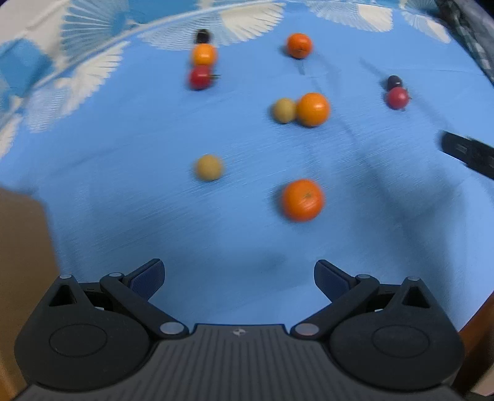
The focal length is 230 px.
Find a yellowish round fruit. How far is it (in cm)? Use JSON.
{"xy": [209, 167], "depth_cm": 20.7}
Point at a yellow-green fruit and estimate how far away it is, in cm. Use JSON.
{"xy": [284, 110], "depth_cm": 22.5}
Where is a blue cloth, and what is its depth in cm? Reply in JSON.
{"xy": [154, 216], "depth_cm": 21.2}
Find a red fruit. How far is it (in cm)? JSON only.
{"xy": [200, 77], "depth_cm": 23.9}
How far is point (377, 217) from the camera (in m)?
0.20
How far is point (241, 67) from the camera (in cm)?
26.3
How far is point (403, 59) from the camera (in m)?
0.27
